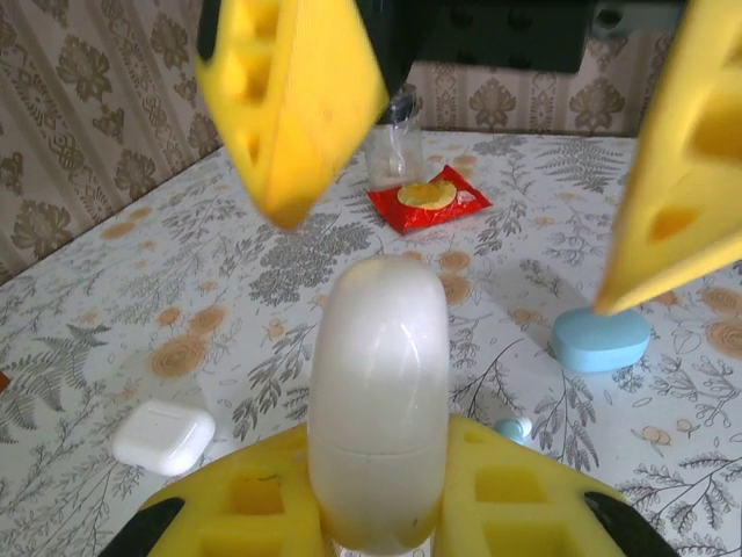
How far do you reckon the red packet located at column 429, row 197 is from the white square case located at column 164, row 435? Round it. Answer in a sentence. -> The distance from the red packet to the white square case located at column 164, row 435 is 32 centimetres.
How far do you reckon the closed blue case located at column 599, row 337 is from the white pebble-shaped charging case located at column 379, row 396? Round it. Answer in a sentence. -> The distance from the closed blue case located at column 599, row 337 to the white pebble-shaped charging case located at column 379, row 396 is 27 centimetres.
Give me the width of the white square case located at column 164, row 435, please. Round it. Answer in a sentence. -> The true width of the white square case located at column 164, row 435 is 4 centimetres.
Which is the more faraway one, the white pebble-shaped charging case located at column 379, row 396 or the closed blue case located at column 599, row 337? Answer in a sentence. -> Of the two, the white pebble-shaped charging case located at column 379, row 396 and the closed blue case located at column 599, row 337, the farther is the closed blue case.
Identify the one closer to the camera: the white square case located at column 164, row 435 or the red packet. Answer in a sentence. -> Comparing the white square case located at column 164, row 435 and the red packet, the smaller distance from the camera belongs to the white square case.
